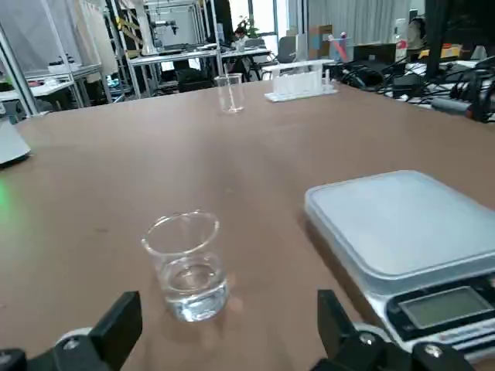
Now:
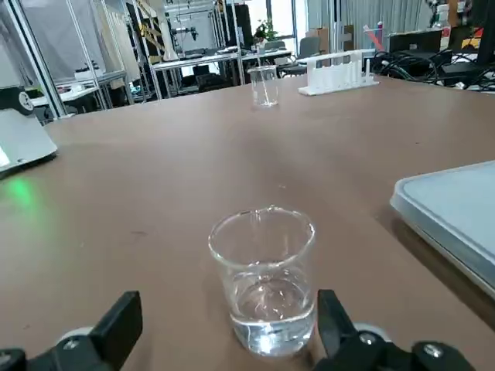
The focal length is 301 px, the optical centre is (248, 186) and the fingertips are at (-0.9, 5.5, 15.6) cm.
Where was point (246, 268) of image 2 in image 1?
[175, 257]
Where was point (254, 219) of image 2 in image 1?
[182, 220]
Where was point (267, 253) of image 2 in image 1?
[190, 245]
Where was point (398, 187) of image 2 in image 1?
[308, 195]
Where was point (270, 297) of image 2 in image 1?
[194, 279]
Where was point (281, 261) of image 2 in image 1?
[192, 249]
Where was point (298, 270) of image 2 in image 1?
[214, 257]
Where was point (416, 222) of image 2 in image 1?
[316, 223]
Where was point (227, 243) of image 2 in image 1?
[160, 239]
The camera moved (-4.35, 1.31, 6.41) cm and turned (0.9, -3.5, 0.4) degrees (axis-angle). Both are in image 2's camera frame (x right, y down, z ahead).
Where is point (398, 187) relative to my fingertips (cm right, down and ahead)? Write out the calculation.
Match in image 1: (308, 195)
Lens distortion: small
With the camera's turn undone = (308, 195) rotated by (-0.9, 3.5, -0.4) degrees = (327, 199)
Parallax in x = 327 - 398 = -71 px
Pixels from centre = 327 - 248 = 79 px
Depth = (focal length * move right - pixels from centre * move ahead) / parallax = (301 * (-4.35) - 79 * 6.41) / (-71) = (-1309.35 - 506.39) / (-71) = -1815.74 / (-71) = 25.6 cm
Right of the camera = (x - centre x) * depth / focal length = (398 - 248) * 25.6 / 301 = 12.8 cm
Down from the camera = (y - centre y) * depth / focal length = (187 - 186) * 25.6 / 301 = 0.1 cm
From the fingertips = (right, down, depth) - fingertips = (12.8, 0.1, 25.6) - (-0.9, 5.5, 15.6) = (13.7, -5.4, 10.0) cm
Would closing now pinch that exact spot? no
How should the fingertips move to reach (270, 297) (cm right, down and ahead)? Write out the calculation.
Match in image 1: (194, 279)
Lens distortion: small
With the camera's turn undone = (194, 279) rotated by (-0.9, 3.5, -0.4) degrees = (213, 284)
Parallax in x = 213 - 270 = -57 px
Pixels from centre = 213 - 248 = -35 px
Depth = (focal length * move right - pixels from centre * move ahead) / parallax = (301 * (-4.35) - (-35) * 6.41) / (-57) = (-1309.35 - (-224.35)) / (-57) = -1085 / (-57) = 19.0 cm
Right of the camera = (x - centre x) * depth / focal length = (270 - 248) * 19.0 / 301 = 1.4 cm
Down from the camera = (y - centre y) * depth / focal length = (297 - 186) * 19.0 / 301 = 7.0 cm
From the fingertips = (right, down, depth) - fingertips = (1.4, 7.0, 19.0) - (-0.9, 5.5, 15.6) = (2.3, 1.5, 3.4) cm
Would closing now pinch that exact spot? no
